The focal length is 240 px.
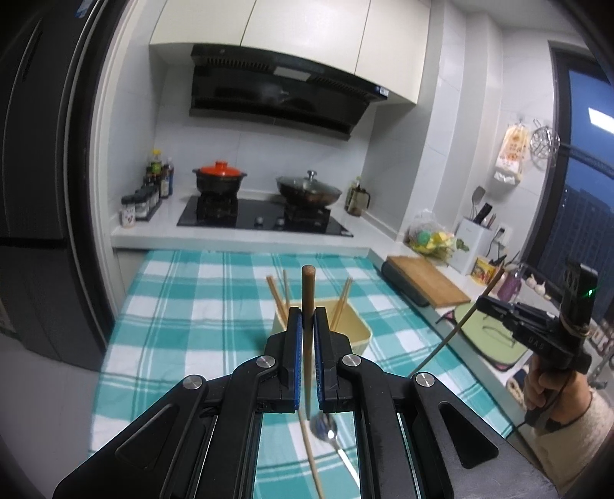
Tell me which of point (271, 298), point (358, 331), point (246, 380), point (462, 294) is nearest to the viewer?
point (246, 380)

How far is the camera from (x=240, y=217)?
990 millimetres

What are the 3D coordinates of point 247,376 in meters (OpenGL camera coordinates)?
(-0.018, -0.038, -0.066)

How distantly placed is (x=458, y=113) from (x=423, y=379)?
135.8 cm

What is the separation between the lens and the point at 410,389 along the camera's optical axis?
0.207 feet

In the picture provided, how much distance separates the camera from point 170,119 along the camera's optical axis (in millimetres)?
963

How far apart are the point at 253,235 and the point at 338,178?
81.0 cm

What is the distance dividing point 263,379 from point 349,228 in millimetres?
1134

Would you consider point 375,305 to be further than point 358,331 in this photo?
Yes

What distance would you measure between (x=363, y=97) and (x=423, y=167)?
45.8 centimetres

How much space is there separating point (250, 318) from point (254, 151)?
3.229ft

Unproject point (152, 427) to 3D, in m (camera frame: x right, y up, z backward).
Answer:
(-0.042, -0.048, -0.042)

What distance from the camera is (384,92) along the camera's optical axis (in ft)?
2.890

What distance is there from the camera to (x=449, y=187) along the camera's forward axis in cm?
101.6

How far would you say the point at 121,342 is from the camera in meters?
0.367

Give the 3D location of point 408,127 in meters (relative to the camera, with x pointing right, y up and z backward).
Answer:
(0.542, 0.665, -1.028)

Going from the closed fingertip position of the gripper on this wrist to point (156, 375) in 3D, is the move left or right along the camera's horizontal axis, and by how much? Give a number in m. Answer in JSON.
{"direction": "left", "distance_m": 0.281}

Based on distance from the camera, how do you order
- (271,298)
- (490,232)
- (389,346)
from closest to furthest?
1. (389,346)
2. (271,298)
3. (490,232)

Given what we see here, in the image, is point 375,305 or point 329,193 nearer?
point 375,305

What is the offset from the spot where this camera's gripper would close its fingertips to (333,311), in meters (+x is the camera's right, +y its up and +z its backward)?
(0.062, -0.088, -0.364)

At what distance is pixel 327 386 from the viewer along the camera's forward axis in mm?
65

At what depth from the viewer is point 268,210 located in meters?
1.161

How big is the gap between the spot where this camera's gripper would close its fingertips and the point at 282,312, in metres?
0.307

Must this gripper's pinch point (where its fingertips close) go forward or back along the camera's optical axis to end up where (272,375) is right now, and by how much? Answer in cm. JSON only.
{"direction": "back", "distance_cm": 6.0}

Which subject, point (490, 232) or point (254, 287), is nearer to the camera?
point (254, 287)

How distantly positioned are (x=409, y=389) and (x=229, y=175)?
0.994m

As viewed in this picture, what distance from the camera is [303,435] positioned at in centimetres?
31.5
